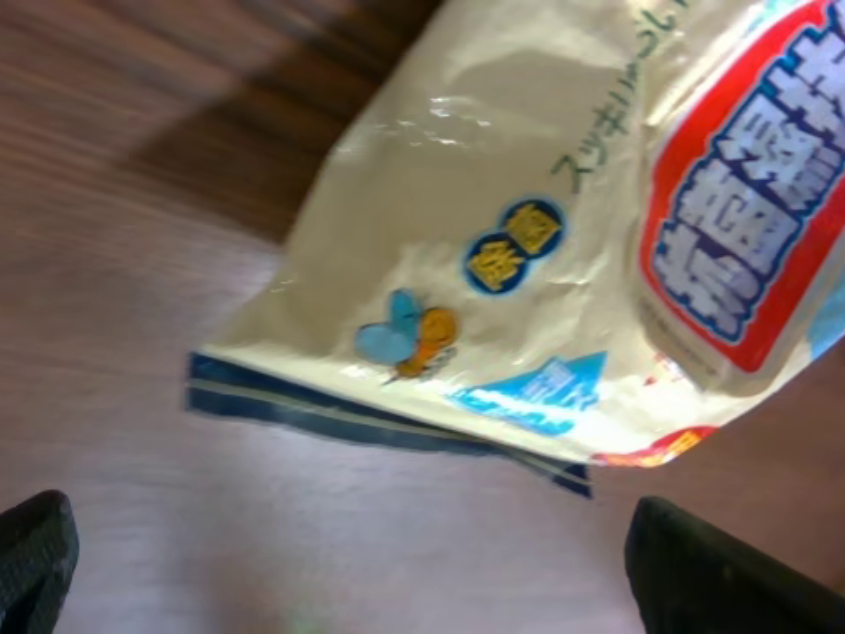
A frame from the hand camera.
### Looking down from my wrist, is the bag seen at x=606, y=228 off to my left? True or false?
false

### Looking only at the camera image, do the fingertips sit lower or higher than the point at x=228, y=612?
higher

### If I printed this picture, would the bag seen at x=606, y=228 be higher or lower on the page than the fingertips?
higher

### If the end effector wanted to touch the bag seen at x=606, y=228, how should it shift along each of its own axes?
right: 4.8 cm / up: 4.2 cm / forward: 3.2 cm

